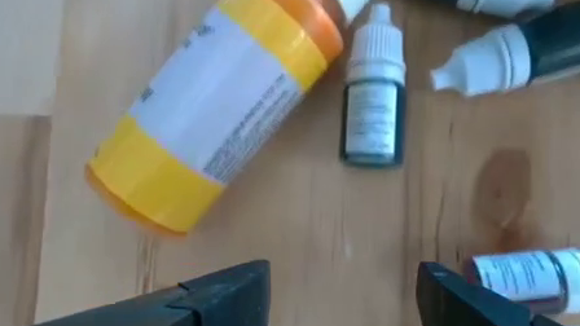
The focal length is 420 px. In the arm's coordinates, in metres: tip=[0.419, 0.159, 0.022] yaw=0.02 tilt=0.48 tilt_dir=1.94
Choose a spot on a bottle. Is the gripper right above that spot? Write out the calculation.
Bottle: at (237, 76)
Going straight down, the gripper lands at: (355, 272)
Error right in the picture ≈ -0.027 m
Error up in the picture ≈ 0.052 m
Picture right, in the arm's axes = (cos(yaw), sin(yaw)) = (cos(0.02), sin(0.02)) = (1.000, 0.020)
Picture up, in the arm's axes = (-sin(yaw), cos(yaw)) = (-0.020, 1.000)
Move = error right × picture right + error up × picture up = -0.027 × (1.000, 0.020) + 0.052 × (-0.020, 1.000) = (-0.028, 0.051) m
Goal = tip + move = (0.419, 0.159) + (-0.028, 0.051) = (0.391, 0.210) m
Distance to move = √((-0.028)² + 0.051²) = 0.058 m
Lined up (within 0.02 m)? 0.058 ≥ 0.02, so no
